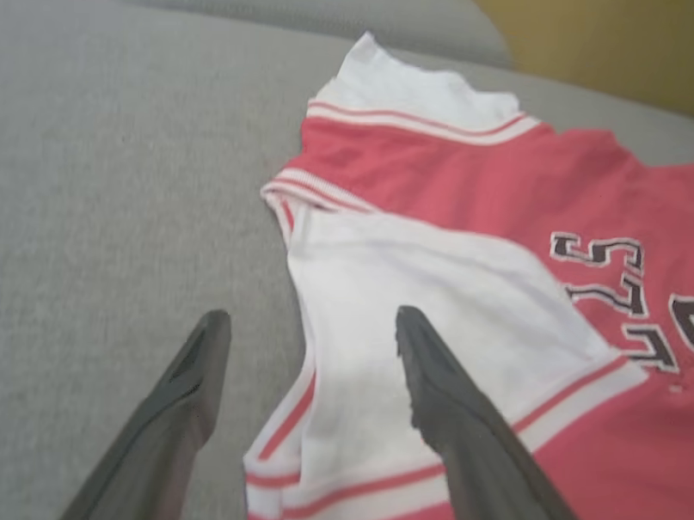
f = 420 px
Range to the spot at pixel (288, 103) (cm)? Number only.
26.3
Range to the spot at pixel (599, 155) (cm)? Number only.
28.8
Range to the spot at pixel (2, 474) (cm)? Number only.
10.8
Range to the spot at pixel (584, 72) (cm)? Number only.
63.6
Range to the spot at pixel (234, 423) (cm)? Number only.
13.6
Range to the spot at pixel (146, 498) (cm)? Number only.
5.6
